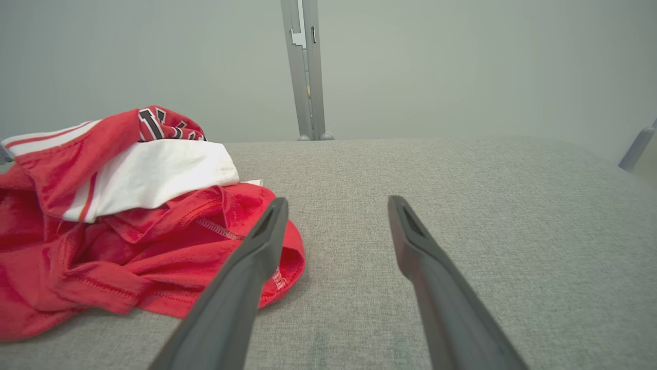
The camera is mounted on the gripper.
[request] Is pixel column 355, row 156 located more distant from the camera compared to pixel column 506, row 187? Write 1 for yes and 0 for no.
[reply] 1
[request] how far is it pixel column 507, row 230 to pixel column 565, row 97
Answer in mm. Reply in plain English.
[reply] Straight line: 671 mm.
[request] So how far away from us is pixel column 565, row 97 in this picture in mm? Reply in plain English.
[reply] Looks like 630 mm.
[request] How far away does pixel column 507, row 230 sit from the point where this was shot in mm? Reply in plain English.
[reply] Somewhere near 218 mm.
[request] How far is it from pixel column 506, row 187 over to pixel column 598, row 104 in mm? Reply in plain English.
[reply] 672 mm or so.
[request] How much distance separates the camera from pixel column 143, row 26 in mm? Reply in plain English.
[reply] It's roughly 568 mm from the lens.
